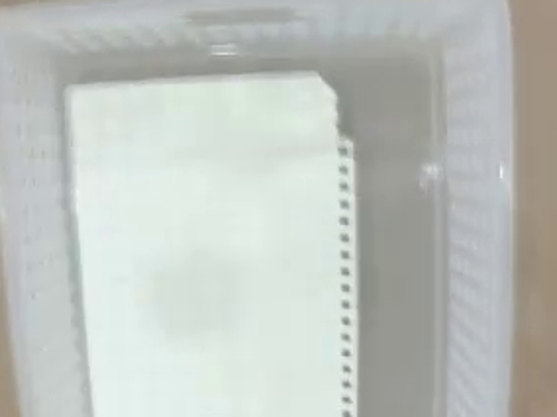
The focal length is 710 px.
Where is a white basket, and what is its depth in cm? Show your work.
Location: (18, 263)
Opposite edges: (8, 312), (510, 312)
Apparent span = 510 − 8 = 502 px
Physical span ≈ 21.2 cm
Distance from the camera = focal length × physical span / apparent span = 710 × 21.2 / 502 = 30.0 cm
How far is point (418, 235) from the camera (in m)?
0.352
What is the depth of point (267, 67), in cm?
33.9
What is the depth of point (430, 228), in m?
0.351
